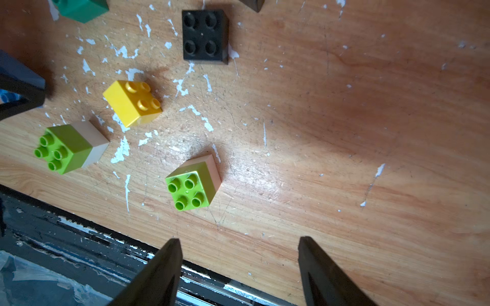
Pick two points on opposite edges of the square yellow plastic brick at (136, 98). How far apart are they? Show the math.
Real span ≈ 3.6 cm
Edges: (116, 113), (150, 89)
Apparent span = sqrt((150 - 116)^2 + (113 - 89)^2) = 42 px
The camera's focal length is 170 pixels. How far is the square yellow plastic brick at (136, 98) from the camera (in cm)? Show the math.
Distance = focal length * real span / apparent span = 170 * 3.6 / 42 = 14.6 cm
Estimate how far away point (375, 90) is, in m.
0.135
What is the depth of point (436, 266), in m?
0.165
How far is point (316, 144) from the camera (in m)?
0.154
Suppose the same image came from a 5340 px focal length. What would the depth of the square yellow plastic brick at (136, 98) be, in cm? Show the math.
Distance = focal length * real span / apparent span = 5340 * 3.6 / 42 = 457.7 cm
